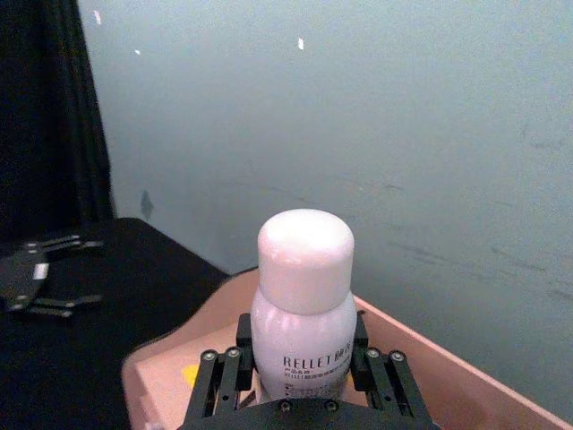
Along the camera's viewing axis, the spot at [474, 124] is 29.1 cm out.
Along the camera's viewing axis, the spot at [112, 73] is 79.5 cm out.
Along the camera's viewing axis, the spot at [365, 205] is 38.8 cm out.
